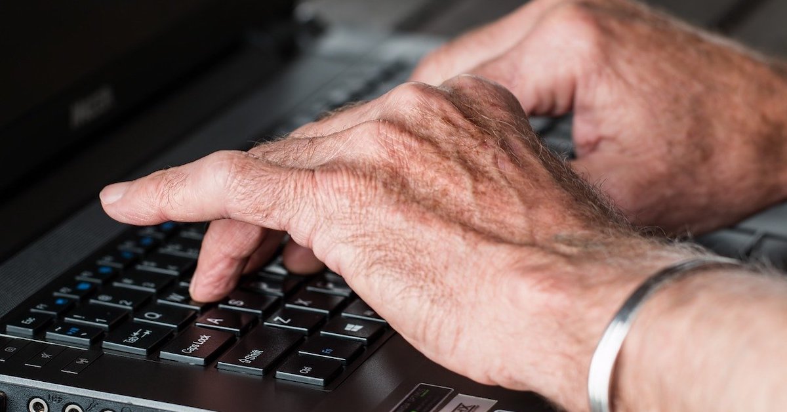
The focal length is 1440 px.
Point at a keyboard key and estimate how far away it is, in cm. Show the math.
Location: (259, 350)
Opposite edges: (216, 367), (299, 333)
Size in pixels = sqrt((299 - 216)^2 + (367 - 333)^2) = 90 px
True size: about 2.9 cm
Distance from the camera = focal length * true size / size in pixels = 1440 * 2.9 / 90 = 46.4 cm
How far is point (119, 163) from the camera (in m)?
0.61
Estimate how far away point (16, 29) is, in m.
0.57
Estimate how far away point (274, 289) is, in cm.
50.9
